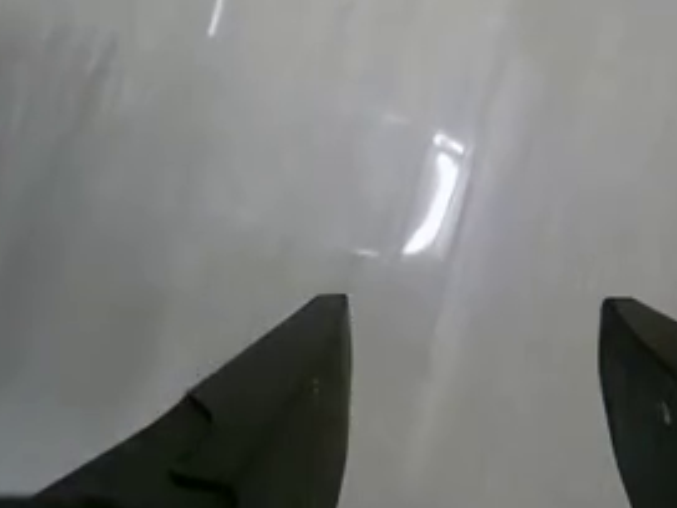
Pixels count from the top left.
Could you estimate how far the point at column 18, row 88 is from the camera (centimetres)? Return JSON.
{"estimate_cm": 26.3}

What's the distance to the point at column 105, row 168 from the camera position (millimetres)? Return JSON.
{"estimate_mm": 265}

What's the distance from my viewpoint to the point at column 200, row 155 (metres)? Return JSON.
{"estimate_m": 0.268}

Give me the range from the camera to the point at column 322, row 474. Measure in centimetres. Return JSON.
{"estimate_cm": 8.9}

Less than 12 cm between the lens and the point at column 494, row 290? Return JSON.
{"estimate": false}

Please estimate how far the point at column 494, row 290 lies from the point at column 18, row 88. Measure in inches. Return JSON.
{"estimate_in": 6.7}

